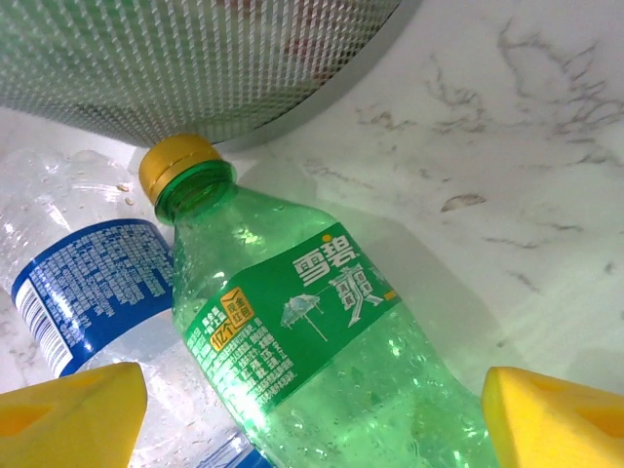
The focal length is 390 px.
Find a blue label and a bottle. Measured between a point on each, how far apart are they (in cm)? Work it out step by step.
Blue label: pixel (94, 285), depth ≈ 12.3 cm
Bottle: pixel (313, 351), depth ≈ 8.9 cm
Gap across the image ≈ 7.1 cm
Depth gap = 12.3 - 8.9 = 3.4 cm
Distance = √(gap across the image² + depth gap²) = √(7.1² + 3.4²) = 7.9 cm
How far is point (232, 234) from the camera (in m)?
0.108
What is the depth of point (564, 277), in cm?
12.4
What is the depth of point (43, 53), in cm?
8.3
